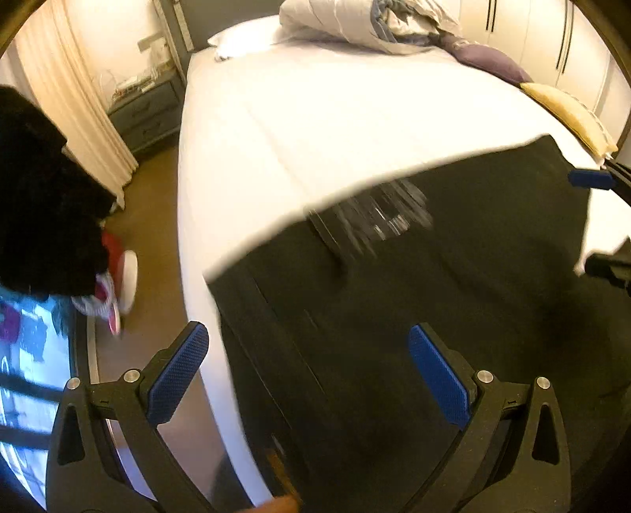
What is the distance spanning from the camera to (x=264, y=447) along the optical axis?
0.147 metres

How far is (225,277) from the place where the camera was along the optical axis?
211 mm

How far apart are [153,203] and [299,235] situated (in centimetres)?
120.7

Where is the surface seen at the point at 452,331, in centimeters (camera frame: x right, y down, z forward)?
(12.0, 6.4, 17.6)

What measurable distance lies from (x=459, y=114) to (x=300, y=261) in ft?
1.479

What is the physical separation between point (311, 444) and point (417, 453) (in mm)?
83

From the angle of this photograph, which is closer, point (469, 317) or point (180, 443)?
point (469, 317)

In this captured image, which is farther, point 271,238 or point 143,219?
point 143,219

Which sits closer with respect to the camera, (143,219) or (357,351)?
(357,351)

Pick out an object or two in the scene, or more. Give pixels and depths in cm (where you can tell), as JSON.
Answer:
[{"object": "nightstand", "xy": [146, 115], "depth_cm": 99.1}, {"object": "purple cushion", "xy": [489, 63]}, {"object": "yellow cushion", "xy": [568, 115]}, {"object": "white bed", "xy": [335, 118]}]

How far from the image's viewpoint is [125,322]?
780 millimetres

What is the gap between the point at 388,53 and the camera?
0.590m

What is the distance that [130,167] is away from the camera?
1.142 meters

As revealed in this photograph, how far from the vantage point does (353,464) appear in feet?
0.423

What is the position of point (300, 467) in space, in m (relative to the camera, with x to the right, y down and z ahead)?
(-0.007, 0.158, 0.133)

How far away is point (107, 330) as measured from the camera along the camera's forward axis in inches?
30.11

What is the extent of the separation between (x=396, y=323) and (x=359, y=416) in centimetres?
7.9

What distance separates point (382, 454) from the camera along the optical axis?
13.1cm
